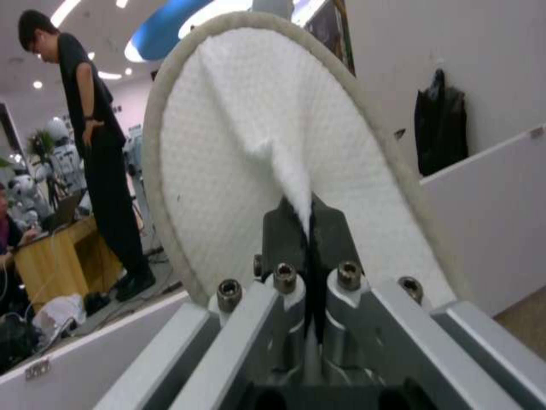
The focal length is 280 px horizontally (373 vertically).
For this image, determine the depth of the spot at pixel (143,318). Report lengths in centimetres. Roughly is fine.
62

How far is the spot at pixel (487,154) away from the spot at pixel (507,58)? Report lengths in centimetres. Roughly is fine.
46

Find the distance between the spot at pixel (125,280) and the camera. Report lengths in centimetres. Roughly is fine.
200

